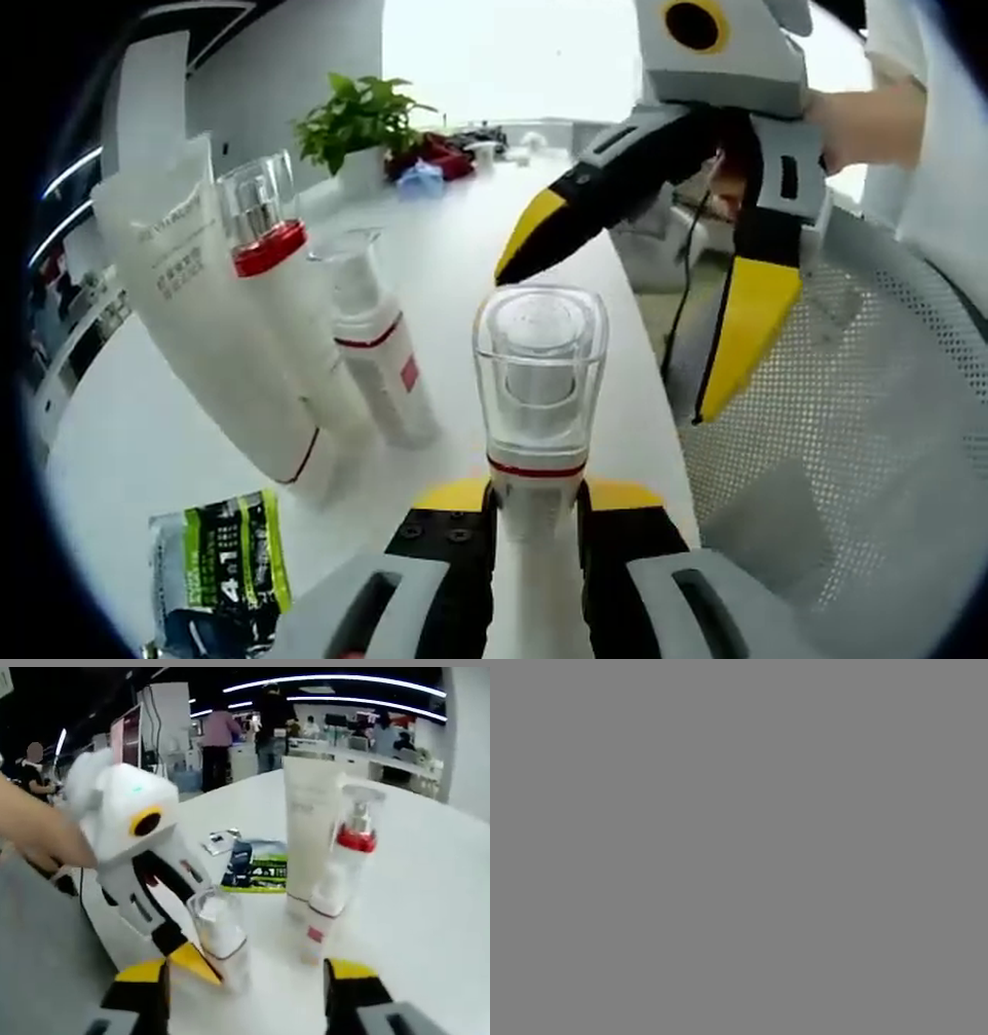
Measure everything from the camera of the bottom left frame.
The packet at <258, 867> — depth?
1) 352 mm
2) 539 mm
1) 352 mm
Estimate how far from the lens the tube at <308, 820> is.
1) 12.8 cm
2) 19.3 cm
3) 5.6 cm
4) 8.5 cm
2) 19.3 cm
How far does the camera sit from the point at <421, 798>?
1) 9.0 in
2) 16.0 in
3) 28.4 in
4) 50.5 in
3) 28.4 in
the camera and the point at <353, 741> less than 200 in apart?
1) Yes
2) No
1) Yes
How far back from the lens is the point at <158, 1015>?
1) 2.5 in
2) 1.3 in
1) 2.5 in
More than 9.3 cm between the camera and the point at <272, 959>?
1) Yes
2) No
1) Yes
